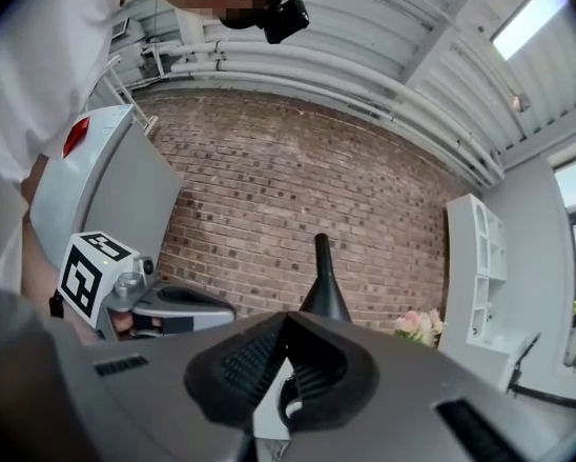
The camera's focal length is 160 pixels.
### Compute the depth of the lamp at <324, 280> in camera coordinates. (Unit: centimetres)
38.9

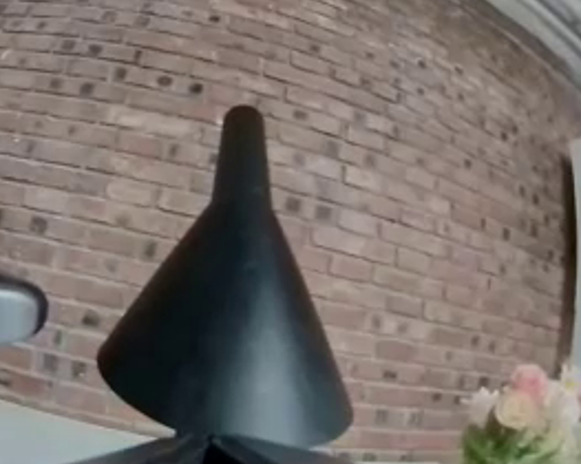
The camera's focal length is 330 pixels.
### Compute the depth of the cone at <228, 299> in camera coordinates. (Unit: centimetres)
16.6

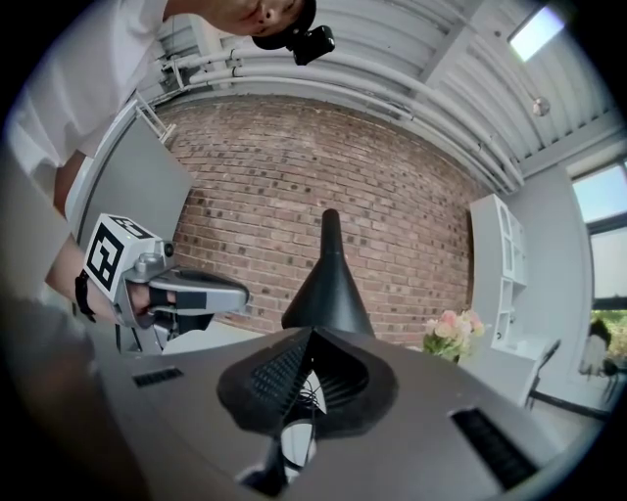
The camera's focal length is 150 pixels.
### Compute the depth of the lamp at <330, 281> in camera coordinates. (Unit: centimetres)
22.5

